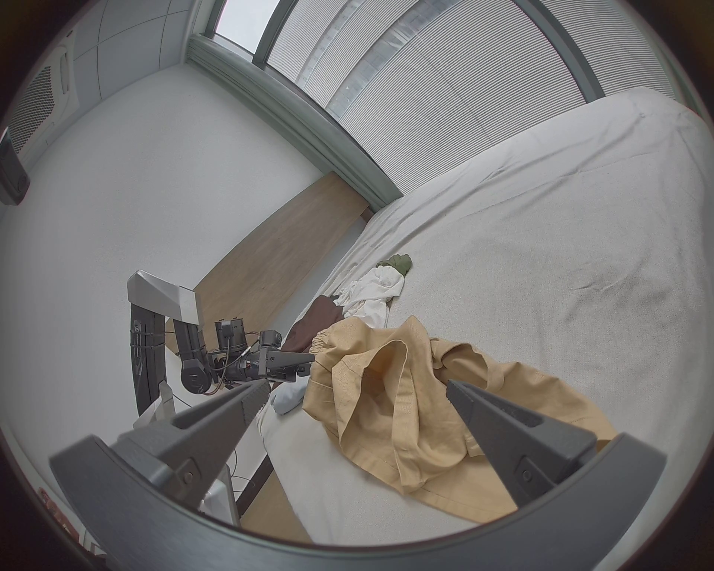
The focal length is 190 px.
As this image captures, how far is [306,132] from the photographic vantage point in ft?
3.596

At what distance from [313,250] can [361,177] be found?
2.077 ft

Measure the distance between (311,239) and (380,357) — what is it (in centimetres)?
99.1

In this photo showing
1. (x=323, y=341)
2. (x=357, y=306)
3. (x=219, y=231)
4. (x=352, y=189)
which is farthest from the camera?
(x=352, y=189)

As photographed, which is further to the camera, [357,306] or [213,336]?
[213,336]

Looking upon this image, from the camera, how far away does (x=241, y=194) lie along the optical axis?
3.217 ft

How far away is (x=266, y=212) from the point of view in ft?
3.460

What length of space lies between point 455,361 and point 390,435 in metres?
0.130

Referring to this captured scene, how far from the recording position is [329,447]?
0.907ft

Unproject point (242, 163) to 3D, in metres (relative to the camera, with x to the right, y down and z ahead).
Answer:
(-0.734, -0.792, 1.006)

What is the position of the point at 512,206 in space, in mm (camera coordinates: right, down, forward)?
(356, -183, 344)

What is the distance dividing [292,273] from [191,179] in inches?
33.09

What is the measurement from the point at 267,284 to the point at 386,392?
86.4 cm

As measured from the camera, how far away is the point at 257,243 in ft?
3.105

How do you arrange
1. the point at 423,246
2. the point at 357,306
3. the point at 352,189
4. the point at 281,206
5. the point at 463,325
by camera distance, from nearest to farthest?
the point at 463,325 < the point at 357,306 < the point at 423,246 < the point at 281,206 < the point at 352,189

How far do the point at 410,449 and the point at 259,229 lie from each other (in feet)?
3.638

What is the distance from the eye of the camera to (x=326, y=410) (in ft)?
0.796

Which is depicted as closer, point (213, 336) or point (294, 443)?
point (294, 443)

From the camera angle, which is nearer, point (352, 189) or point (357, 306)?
point (357, 306)

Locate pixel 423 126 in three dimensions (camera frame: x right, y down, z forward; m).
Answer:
(0.397, -0.939, 0.901)

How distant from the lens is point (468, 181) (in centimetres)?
61.5

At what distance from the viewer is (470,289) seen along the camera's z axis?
309 mm

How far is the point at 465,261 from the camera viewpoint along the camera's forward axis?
0.363m
